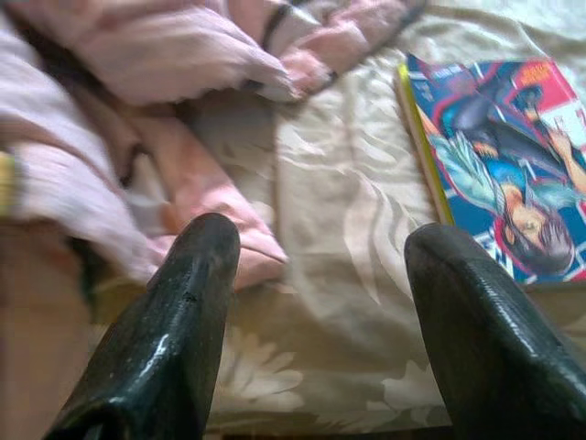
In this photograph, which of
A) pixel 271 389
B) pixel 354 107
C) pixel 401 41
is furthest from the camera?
pixel 401 41

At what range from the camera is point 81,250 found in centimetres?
21.9

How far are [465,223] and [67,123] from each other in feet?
0.787

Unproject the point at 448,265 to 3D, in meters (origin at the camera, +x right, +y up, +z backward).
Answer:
(0.031, -0.009, -0.076)

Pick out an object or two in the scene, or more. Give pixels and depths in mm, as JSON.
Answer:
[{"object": "book", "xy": [504, 164], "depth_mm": 273}, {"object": "blanket", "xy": [137, 74], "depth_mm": 223}]

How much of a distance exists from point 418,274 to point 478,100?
0.272 metres

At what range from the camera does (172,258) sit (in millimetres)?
77

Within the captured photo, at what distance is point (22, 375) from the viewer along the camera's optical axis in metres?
0.206

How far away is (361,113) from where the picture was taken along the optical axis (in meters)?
0.304

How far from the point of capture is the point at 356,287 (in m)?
0.236

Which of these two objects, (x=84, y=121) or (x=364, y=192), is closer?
(x=84, y=121)

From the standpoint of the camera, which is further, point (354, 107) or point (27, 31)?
point (354, 107)

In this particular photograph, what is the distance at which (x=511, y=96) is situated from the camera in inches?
12.24

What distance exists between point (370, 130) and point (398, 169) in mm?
41

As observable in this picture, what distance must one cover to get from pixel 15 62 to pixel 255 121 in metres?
0.154

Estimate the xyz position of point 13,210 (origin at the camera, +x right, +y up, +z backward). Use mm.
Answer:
(-111, 4, -144)

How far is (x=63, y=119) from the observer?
0.605 feet

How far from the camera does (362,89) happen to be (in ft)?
1.045
